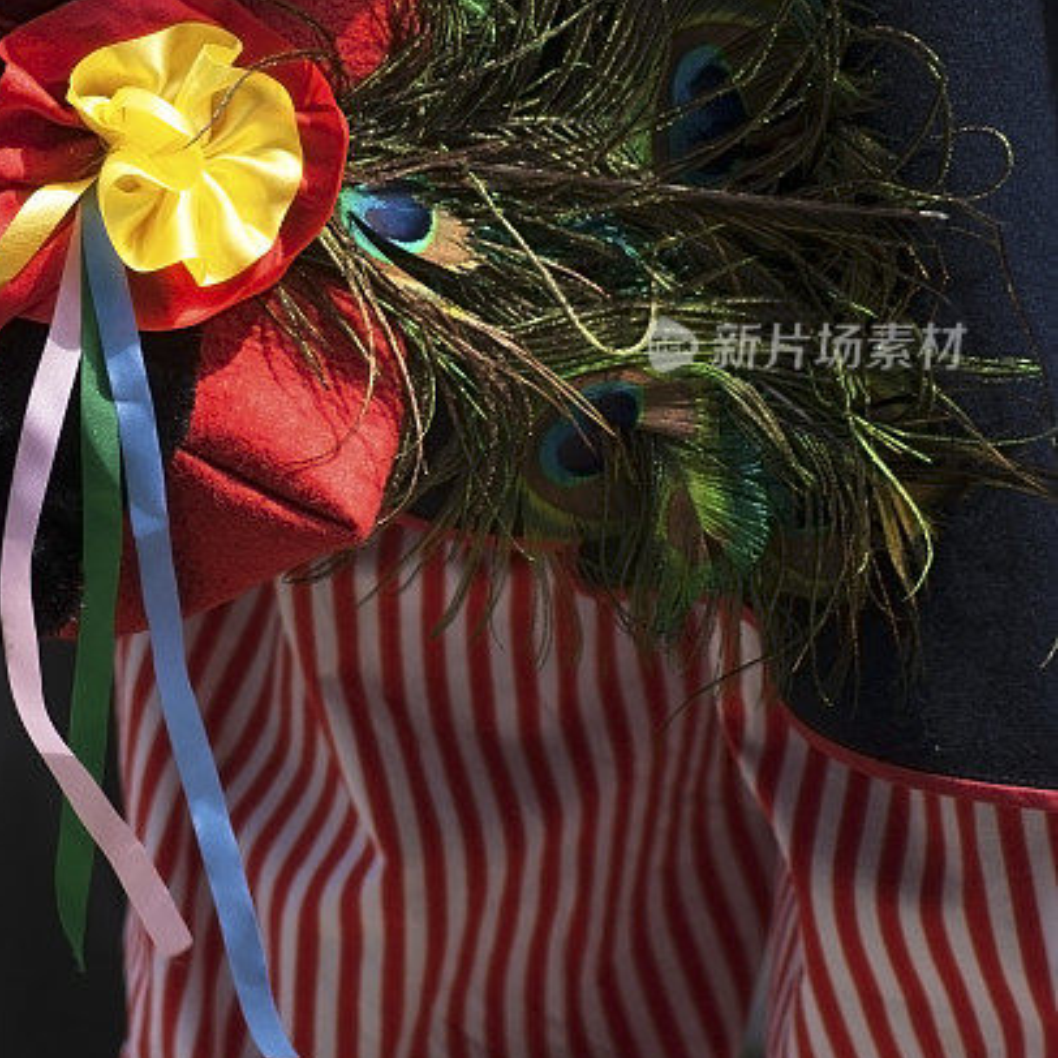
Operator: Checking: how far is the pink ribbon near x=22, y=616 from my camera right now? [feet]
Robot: 4.0 feet
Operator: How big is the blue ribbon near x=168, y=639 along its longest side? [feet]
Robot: 1.0 feet
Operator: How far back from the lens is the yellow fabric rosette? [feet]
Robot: 4.0 feet
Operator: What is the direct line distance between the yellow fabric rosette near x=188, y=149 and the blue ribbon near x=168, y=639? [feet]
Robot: 0.5 feet
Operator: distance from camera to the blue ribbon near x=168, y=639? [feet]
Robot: 4.1 feet
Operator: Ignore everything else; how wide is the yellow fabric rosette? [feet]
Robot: 0.3 feet
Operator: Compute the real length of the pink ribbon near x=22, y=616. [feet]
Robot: 0.8 feet
